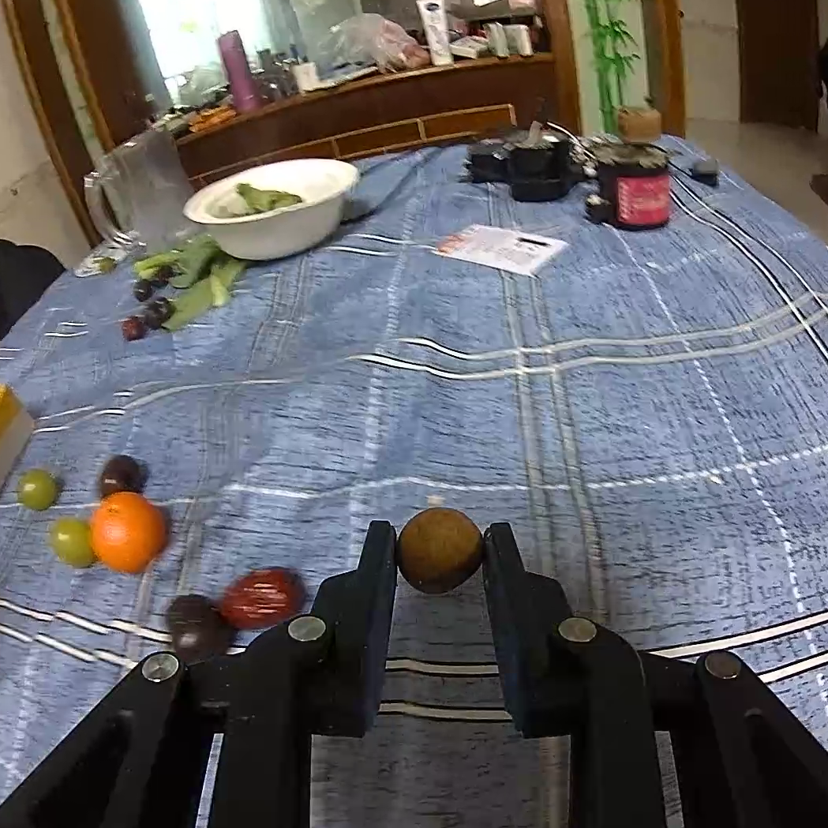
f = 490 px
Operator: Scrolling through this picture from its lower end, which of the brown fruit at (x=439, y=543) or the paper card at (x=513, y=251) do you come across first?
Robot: The brown fruit.
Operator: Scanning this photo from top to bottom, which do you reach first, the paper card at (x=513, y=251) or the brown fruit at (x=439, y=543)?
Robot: The paper card.
